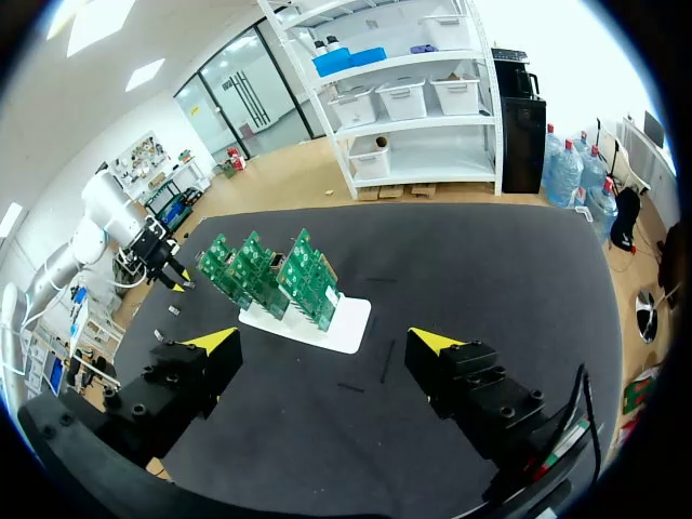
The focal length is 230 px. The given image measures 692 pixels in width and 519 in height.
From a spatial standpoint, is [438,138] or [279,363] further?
[438,138]

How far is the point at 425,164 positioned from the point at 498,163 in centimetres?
56.0

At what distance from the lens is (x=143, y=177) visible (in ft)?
9.263

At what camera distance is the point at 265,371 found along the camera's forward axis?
29.5cm

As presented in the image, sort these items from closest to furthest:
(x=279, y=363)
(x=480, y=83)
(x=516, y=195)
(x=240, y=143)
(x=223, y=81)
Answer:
(x=279, y=363), (x=480, y=83), (x=516, y=195), (x=223, y=81), (x=240, y=143)

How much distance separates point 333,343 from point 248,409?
167mm

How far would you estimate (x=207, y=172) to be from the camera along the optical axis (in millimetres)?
4047

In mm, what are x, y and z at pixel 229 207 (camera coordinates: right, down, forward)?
(-1365, -604, 2782)

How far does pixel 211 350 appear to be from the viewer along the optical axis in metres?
0.072

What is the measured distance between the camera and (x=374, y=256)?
36.6cm

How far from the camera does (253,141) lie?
3657mm

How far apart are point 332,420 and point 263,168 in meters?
3.633

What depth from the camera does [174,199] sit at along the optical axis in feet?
10.788

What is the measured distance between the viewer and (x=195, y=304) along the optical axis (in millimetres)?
470

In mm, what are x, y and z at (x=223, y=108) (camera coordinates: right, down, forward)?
(-1962, -2585, 3159)

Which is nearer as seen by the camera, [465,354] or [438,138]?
[465,354]

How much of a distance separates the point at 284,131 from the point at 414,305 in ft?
12.534

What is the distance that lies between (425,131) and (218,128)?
3.849 m

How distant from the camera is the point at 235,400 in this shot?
273mm

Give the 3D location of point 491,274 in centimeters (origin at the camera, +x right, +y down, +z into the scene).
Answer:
(21.8, 3.0, 25.8)

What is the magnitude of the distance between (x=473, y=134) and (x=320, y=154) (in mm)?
1944

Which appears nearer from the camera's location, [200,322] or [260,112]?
[200,322]

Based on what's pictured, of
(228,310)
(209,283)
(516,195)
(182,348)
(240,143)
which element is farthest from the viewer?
(240,143)
